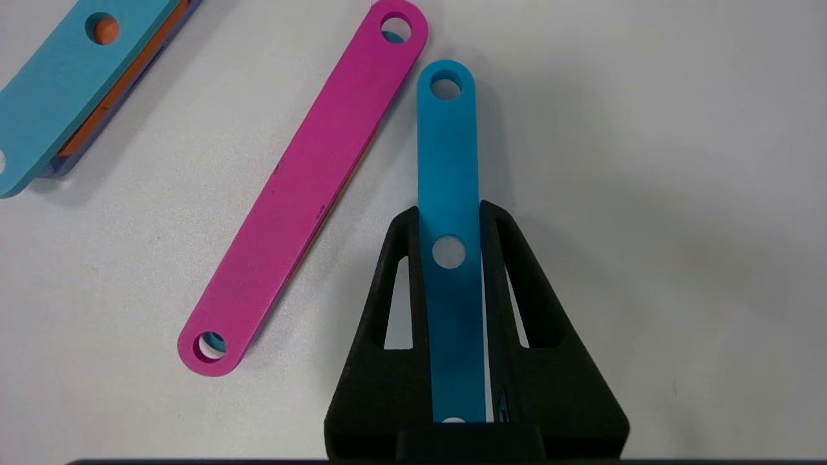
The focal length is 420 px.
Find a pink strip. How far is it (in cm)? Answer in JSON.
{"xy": [331, 139], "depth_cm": 12.7}
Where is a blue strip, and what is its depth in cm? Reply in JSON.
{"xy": [446, 117], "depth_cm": 12.8}
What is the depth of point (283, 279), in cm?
12.7
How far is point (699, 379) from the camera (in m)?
0.15
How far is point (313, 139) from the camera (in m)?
0.13
